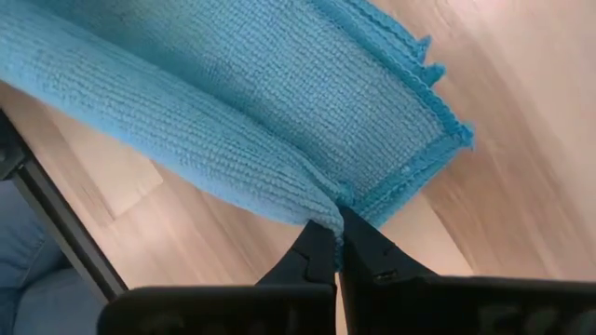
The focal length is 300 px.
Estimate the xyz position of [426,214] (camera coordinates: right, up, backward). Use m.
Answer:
(0.052, -0.018, -0.120)

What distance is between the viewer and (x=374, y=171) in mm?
121

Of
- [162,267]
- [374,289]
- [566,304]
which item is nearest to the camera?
[566,304]

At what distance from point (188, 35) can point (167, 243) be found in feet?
0.294

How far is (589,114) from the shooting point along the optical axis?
10.1cm

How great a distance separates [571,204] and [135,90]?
0.537ft

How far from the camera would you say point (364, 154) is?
0.120 metres

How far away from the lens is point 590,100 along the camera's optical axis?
100 millimetres

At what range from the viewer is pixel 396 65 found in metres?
0.113

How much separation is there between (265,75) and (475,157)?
8.6 cm

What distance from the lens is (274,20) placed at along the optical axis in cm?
11.4

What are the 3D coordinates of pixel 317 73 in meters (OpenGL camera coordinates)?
(0.008, 0.037, -0.117)

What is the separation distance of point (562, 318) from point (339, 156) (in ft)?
0.292

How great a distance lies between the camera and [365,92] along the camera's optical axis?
117 millimetres

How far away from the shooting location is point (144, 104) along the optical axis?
0.357ft

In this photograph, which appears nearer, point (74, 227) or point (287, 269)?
point (287, 269)

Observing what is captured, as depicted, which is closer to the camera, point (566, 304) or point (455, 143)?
point (566, 304)

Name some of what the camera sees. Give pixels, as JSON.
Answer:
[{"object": "blue cloth", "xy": [234, 112]}]
